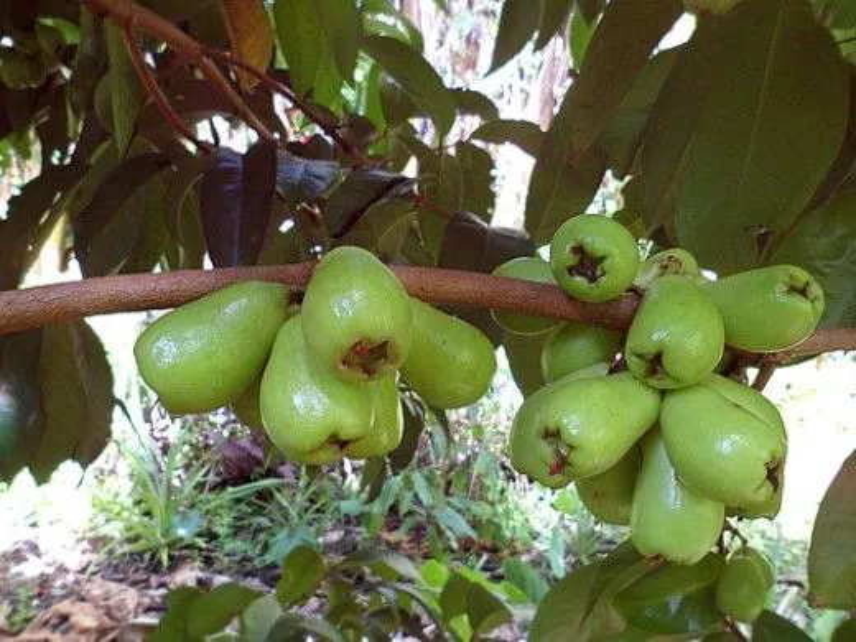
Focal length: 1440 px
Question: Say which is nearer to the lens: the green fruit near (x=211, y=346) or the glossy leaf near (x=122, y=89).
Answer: green fruit

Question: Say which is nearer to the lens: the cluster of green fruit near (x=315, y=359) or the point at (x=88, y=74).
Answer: cluster of green fruit near (x=315, y=359)

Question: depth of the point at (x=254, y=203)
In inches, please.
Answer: 24.5

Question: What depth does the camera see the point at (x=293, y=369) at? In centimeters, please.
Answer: 48.8

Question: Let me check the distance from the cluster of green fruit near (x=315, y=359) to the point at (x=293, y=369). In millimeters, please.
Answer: 9

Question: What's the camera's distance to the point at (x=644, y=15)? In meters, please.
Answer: 0.626

